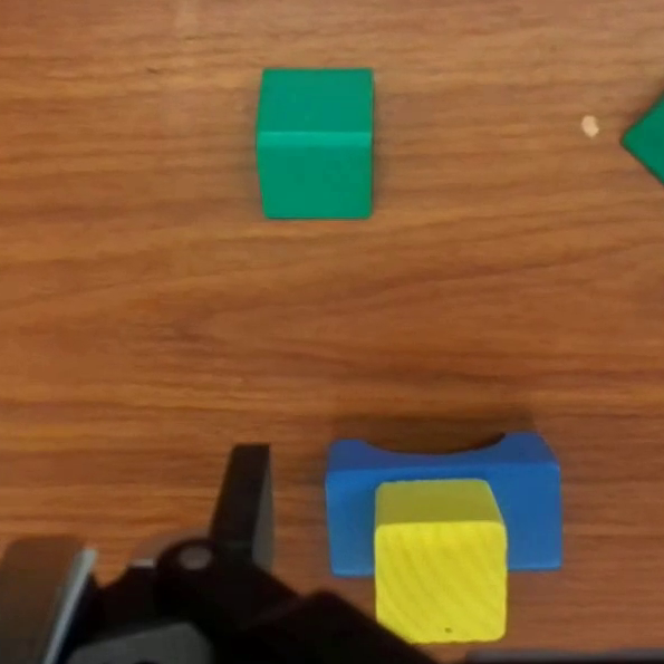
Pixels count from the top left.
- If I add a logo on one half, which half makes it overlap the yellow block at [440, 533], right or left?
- right
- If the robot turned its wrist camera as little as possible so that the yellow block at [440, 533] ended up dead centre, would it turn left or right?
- right
